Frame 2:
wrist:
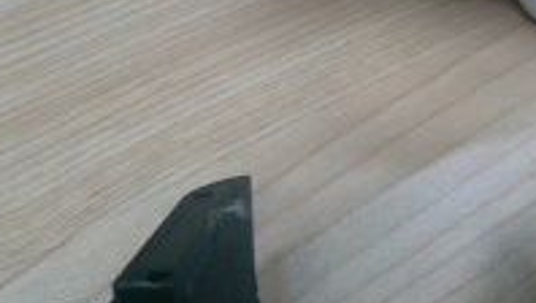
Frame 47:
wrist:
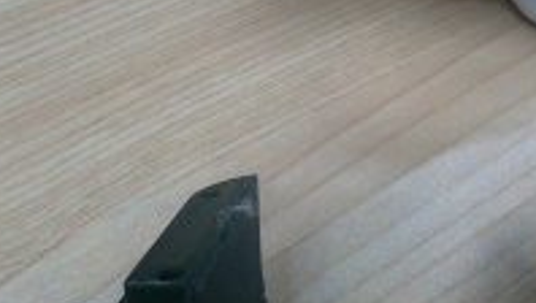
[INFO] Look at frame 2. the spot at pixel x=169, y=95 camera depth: 14 centimeters
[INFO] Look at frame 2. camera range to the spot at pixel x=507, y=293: 10 centimeters
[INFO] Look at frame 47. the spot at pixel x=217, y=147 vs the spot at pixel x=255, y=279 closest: the spot at pixel x=255, y=279
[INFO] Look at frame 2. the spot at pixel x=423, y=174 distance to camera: 12 centimeters
